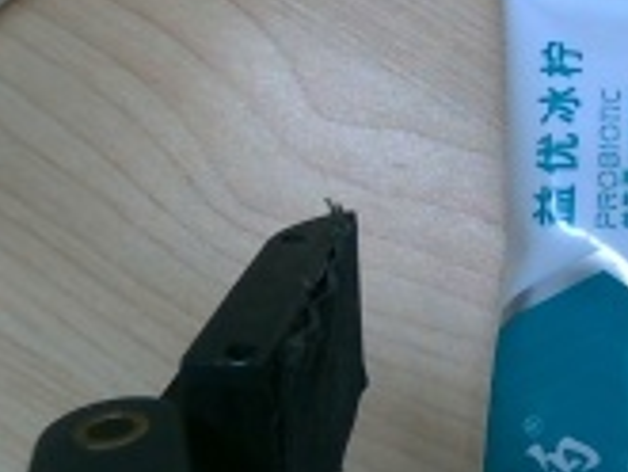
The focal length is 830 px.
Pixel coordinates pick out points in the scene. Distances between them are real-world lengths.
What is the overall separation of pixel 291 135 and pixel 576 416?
0.277 ft

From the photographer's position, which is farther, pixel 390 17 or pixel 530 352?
pixel 390 17

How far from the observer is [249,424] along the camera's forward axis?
7.3cm

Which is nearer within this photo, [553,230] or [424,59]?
[553,230]

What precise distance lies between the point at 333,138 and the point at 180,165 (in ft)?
0.108

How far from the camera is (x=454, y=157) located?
17.3 cm

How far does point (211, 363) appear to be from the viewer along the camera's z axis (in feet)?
0.238

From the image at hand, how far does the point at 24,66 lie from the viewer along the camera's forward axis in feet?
0.651

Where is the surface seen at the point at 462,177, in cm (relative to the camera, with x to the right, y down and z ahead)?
(3.1, -1.2, 17.2)

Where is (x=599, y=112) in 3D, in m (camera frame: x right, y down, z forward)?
(0.054, -0.024, 0.151)

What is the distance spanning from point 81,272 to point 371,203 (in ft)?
0.202

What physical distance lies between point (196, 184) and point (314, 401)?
10.8 centimetres

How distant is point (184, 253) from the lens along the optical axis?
0.182 meters

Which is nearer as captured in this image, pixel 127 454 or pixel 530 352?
pixel 127 454

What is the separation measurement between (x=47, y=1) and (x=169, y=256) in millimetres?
66

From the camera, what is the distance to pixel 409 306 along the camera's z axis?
17.0cm

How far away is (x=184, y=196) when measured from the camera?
7.27 inches

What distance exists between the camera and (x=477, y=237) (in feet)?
0.556

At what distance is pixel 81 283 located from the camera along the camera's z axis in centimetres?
18.6

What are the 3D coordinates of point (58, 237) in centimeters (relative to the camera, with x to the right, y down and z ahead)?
(-5.2, 0.0, 18.9)

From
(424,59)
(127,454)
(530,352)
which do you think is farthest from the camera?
(424,59)

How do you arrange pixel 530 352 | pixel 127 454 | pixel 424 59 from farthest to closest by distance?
pixel 424 59
pixel 530 352
pixel 127 454

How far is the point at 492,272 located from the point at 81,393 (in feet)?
0.285
